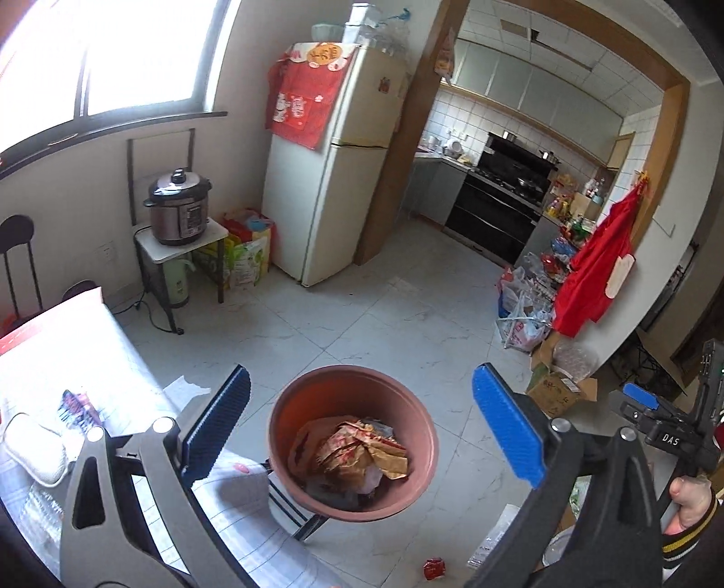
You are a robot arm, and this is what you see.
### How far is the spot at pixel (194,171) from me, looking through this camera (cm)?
That's 116.9 centimetres.

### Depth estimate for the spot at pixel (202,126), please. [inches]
The depth is 41.1 inches.

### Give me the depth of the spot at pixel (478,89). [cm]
Depth: 228.2 centimetres.

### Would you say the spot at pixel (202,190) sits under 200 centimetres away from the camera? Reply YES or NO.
YES

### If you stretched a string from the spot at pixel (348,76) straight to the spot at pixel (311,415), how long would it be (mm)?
I'd say 1266 millimetres.

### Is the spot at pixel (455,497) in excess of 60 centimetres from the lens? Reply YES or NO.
YES

